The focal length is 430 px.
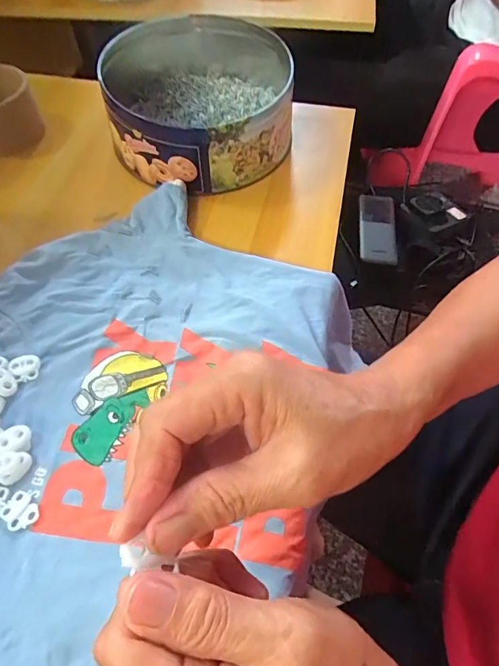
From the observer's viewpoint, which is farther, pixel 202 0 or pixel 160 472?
pixel 202 0

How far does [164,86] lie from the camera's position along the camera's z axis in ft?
1.631

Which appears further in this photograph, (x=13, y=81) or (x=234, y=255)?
(x=13, y=81)

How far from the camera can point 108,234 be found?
0.390m

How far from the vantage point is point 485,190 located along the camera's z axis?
3.850 ft

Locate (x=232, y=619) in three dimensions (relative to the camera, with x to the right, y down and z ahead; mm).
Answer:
(-6, 102, 154)

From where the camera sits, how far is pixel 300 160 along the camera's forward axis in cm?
46.2

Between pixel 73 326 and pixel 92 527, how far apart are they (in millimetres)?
153

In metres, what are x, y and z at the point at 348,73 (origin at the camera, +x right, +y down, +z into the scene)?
(0.170, -0.446, 0.749)

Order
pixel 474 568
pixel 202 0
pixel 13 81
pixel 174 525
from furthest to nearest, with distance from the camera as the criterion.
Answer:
pixel 202 0 → pixel 13 81 → pixel 474 568 → pixel 174 525

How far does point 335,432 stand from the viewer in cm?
17.6

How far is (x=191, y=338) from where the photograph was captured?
0.336 metres

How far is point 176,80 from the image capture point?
19.76 inches

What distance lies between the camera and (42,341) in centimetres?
33.8

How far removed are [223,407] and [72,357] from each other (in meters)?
0.201

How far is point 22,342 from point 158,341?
10.6 centimetres

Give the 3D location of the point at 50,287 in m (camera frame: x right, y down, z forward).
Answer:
(-0.165, -0.038, 0.362)

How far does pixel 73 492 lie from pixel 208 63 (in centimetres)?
48.1

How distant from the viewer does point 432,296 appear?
60.1 cm

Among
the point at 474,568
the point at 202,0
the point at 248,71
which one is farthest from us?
the point at 202,0

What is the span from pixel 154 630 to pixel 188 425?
71 millimetres

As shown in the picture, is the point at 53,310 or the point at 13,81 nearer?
the point at 53,310

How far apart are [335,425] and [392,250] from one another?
1.566ft
